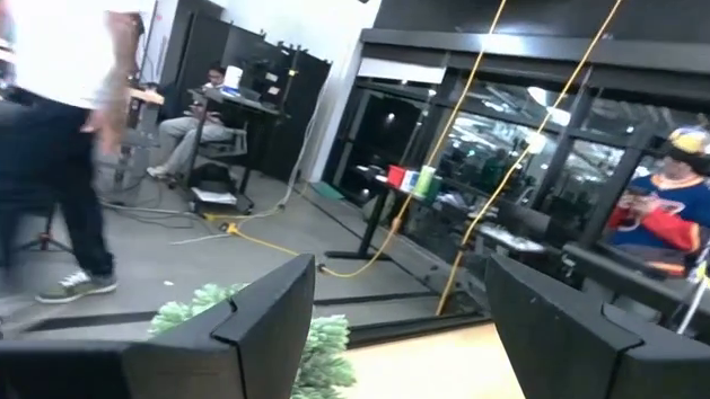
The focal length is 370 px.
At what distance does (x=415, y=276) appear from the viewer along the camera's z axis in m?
3.60

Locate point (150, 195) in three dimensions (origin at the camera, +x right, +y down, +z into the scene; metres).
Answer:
(-1.749, -0.033, 3.130)

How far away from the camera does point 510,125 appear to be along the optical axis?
381.4 centimetres

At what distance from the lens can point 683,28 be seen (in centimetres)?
275.2

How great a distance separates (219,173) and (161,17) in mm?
2437

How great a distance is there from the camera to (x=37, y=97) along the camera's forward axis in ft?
4.27

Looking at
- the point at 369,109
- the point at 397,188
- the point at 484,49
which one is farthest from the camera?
the point at 369,109

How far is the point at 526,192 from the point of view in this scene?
3.54 metres

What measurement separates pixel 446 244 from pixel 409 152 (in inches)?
54.55

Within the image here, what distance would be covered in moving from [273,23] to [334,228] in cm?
287.5

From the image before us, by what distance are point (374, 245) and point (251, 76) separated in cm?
202.8

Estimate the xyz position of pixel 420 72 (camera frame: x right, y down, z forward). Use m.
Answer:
(0.832, -1.610, 4.641)

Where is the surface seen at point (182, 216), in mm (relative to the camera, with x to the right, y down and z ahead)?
(-1383, 141, 2929)

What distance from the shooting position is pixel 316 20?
4947 mm

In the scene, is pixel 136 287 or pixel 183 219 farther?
pixel 183 219

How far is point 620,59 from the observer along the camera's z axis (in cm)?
301.6

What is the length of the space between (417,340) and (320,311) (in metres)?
1.93

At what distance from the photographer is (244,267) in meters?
2.51

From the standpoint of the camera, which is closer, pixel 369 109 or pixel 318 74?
pixel 318 74

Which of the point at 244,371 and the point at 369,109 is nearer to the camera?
the point at 244,371

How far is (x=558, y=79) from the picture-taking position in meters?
3.48

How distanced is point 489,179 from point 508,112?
0.74m

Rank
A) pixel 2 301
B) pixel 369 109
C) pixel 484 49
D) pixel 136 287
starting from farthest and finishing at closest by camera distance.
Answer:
pixel 369 109, pixel 484 49, pixel 136 287, pixel 2 301
